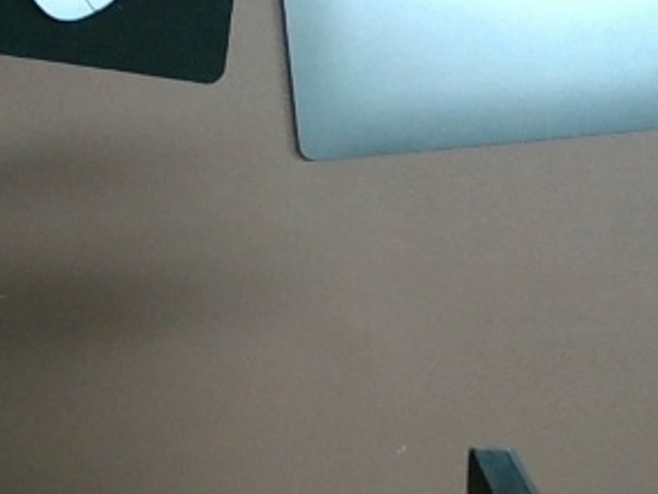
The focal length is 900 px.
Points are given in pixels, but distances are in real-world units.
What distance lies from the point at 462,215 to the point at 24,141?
0.904 ft

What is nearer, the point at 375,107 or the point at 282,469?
the point at 375,107

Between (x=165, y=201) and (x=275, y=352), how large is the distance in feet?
0.396

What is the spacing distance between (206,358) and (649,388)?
285 mm

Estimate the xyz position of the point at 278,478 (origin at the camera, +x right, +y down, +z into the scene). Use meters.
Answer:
(-0.035, 0.152, 0.615)

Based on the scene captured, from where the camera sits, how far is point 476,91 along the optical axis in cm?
53.5

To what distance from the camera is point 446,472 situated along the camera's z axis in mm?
616

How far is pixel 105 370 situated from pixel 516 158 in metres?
0.295

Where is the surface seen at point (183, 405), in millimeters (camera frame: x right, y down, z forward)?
(-96, 102, 596)

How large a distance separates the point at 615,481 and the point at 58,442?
0.367 metres

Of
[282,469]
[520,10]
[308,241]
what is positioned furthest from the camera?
[282,469]

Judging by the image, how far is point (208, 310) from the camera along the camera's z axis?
22.72 inches

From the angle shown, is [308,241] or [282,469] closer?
[308,241]

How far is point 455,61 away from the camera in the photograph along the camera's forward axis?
529 millimetres

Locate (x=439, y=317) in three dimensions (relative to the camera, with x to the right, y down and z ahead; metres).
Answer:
(0.069, 0.043, 0.583)

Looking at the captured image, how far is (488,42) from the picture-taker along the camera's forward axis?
526 millimetres

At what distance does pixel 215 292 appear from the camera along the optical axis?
1.881 ft

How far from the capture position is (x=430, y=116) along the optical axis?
53.9cm

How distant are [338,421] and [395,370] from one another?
0.051 meters

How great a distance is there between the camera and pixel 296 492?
2.027 ft

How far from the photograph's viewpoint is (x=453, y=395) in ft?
1.968

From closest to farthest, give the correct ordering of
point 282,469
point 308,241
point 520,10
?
1. point 520,10
2. point 308,241
3. point 282,469

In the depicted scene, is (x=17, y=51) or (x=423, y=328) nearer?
(x=17, y=51)
